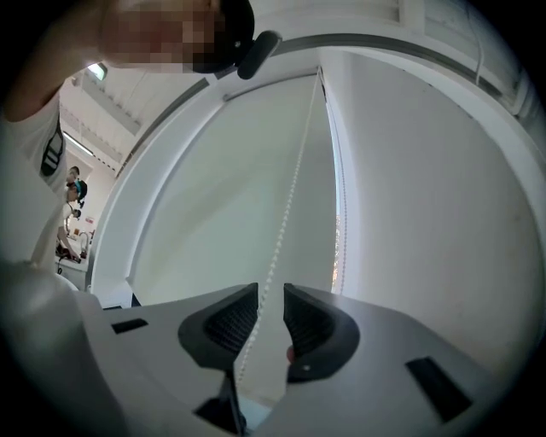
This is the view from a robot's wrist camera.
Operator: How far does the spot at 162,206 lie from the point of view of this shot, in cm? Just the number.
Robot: 43
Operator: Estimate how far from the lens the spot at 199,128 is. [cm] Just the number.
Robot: 66
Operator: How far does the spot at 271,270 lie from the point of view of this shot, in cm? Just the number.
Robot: 21
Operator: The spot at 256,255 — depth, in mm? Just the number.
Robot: 233
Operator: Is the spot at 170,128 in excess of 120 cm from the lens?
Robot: No.
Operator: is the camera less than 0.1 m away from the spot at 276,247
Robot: No.
